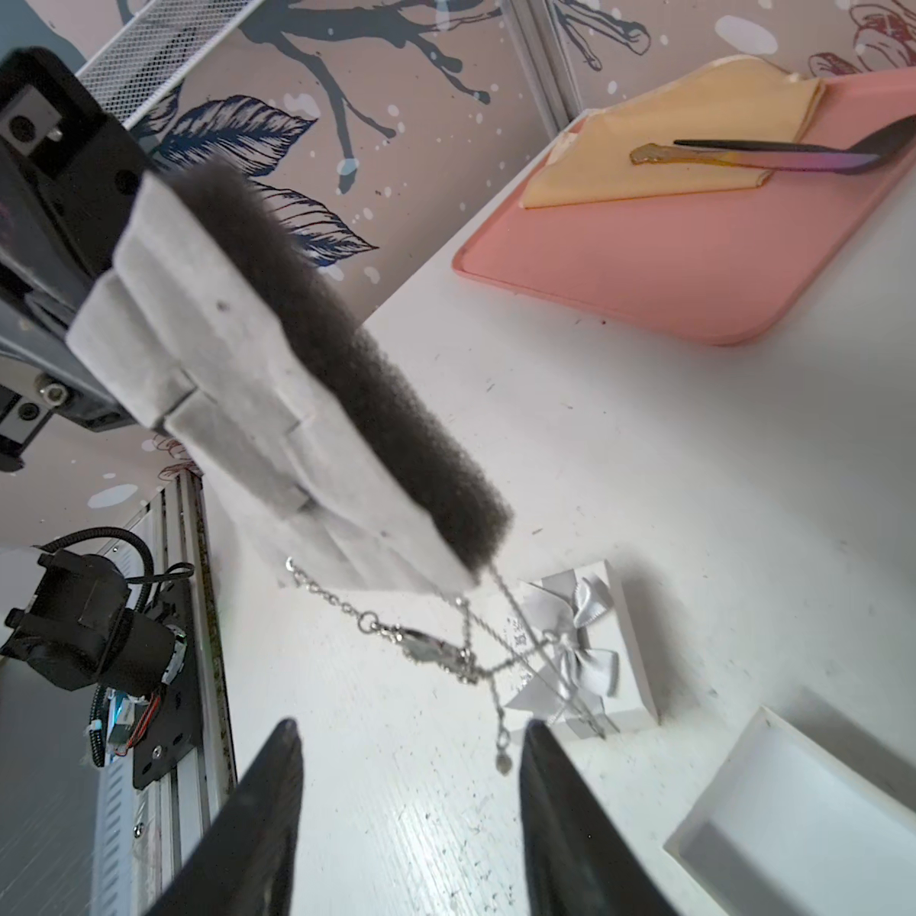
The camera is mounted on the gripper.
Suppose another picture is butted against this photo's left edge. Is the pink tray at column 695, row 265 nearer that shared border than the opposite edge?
no
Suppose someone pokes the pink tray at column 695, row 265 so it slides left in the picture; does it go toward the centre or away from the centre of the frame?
toward the centre
